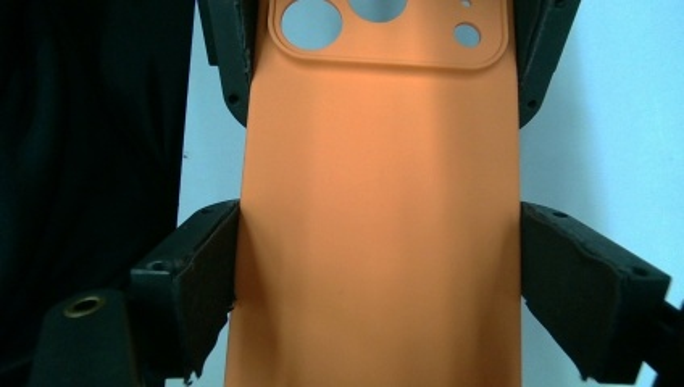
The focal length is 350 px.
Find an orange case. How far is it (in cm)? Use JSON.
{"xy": [378, 263], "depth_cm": 8.1}
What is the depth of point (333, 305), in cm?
8.0
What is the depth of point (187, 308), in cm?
6.1
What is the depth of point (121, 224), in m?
0.242
